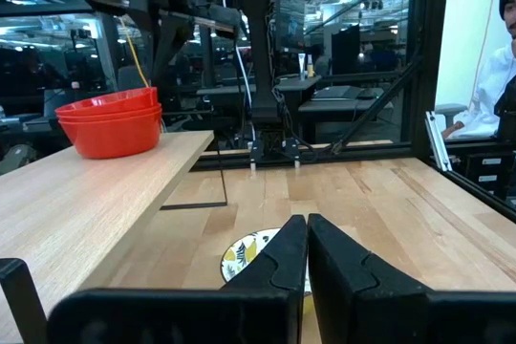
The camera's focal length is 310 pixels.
Is the top red bowl at x=134, y=99 located on the left relative to the gripper in this image? Answer yes or no.
yes
From the end effector's own viewpoint, up or down to point at the top red bowl at x=134, y=99?
up
The plain red mini bowl at x=120, y=138 is to the right of the end effector, true? Answer yes or no.
no
Teleop check — nudging the hand 10 cm forward, would it still be short of the top red bowl at x=134, y=99? Answer yes or no.
yes
Would a 18 cm advance of the TCP along its approach vector fall short of the plain red mini bowl at x=120, y=138? Answer yes or no.
yes
